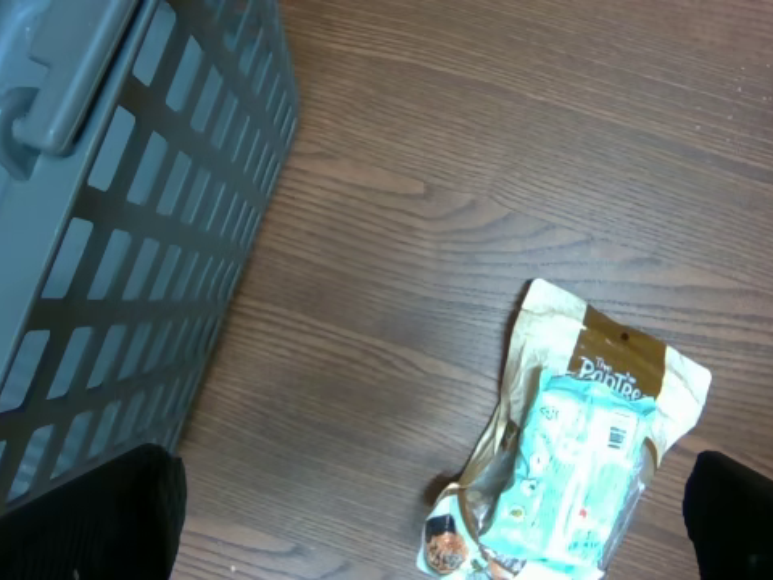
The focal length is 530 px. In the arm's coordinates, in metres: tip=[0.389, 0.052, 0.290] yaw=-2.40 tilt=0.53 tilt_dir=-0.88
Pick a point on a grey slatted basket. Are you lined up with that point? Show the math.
Grey slatted basket: at (81, 239)
Going straight down, the gripper lands at: (411, 365)
Offset right in the image ≈ -0.109 m
Offset up in the image ≈ 0.055 m
Image right, in the arm's axes = (cos(yaw), sin(yaw)) = (cos(-2.40), sin(-2.40)) = (-0.737, -0.675)
Image up, in the arm's axes = (-sin(yaw), cos(yaw)) = (0.675, -0.737)
Move = offset right × image right + offset up × image up = -0.109 × (-0.737, -0.675) + 0.055 × (0.675, -0.737) = (0.117, 0.033) m
Goal = tip + move = (0.389, 0.052) + (0.117, 0.033) = (0.506, 0.085) m
Distance to move = √(0.117² + 0.033²) = 0.122 m
Lined up (within 0.02 m)? 0.122 ≥ 0.02, so no
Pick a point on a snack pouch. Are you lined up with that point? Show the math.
Snack pouch: at (601, 392)
Going straight down, the gripper lands at: (411, 365)
Offset right in the image ≈ 0.125 m
Offset up in the image ≈ -0.014 m
Image right, in the arm's axes = (cos(yaw), sin(yaw)) = (cos(-2.40), sin(-2.40)) = (-0.737, -0.675)
Image up, in the arm's axes = (-sin(yaw), cos(yaw)) = (0.675, -0.737)
Move = offset right × image right + offset up × image up = 0.125 × (-0.737, -0.675) + (-0.014) × (0.675, -0.737) = (-0.102, -0.074) m
Goal = tip + move = (0.389, 0.052) + (-0.102, -0.074) = (0.287, -0.022) m
Distance to move = √((-0.102)² + (-0.074)²) = 0.126 m
Lined up (within 0.02 m)? 0.126 ≥ 0.02, so no
